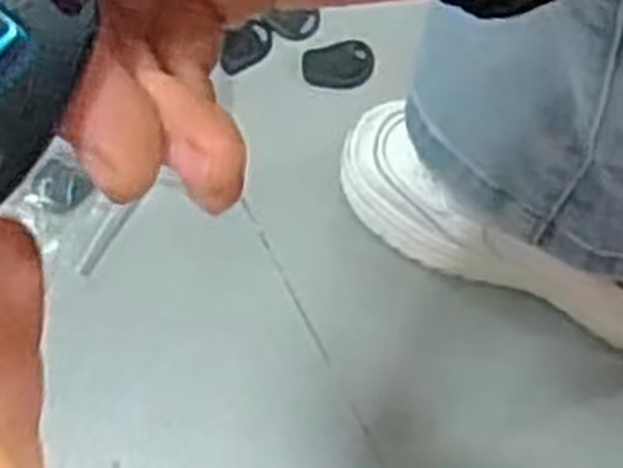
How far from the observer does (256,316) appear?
668 mm

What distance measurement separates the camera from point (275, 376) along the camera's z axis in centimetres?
66.1

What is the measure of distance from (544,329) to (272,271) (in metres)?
0.17

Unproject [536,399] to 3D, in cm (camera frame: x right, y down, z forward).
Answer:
(13.4, 9.8, 67.9)

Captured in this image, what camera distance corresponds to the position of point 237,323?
0.67 m

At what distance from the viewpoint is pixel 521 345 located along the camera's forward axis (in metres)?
0.69

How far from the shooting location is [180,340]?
656 millimetres

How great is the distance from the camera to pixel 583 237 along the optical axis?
0.55 meters

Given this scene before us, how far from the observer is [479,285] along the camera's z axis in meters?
0.69

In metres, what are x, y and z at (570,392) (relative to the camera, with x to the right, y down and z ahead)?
(0.155, 0.095, 0.682)

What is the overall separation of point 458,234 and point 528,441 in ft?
0.44

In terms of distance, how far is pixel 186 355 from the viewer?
0.66 meters

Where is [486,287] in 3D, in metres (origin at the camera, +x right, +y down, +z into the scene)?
(0.107, 0.032, 0.692)

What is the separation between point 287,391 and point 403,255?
10.9 centimetres

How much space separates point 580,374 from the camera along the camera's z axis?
68.4cm

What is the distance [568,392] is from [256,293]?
196 mm
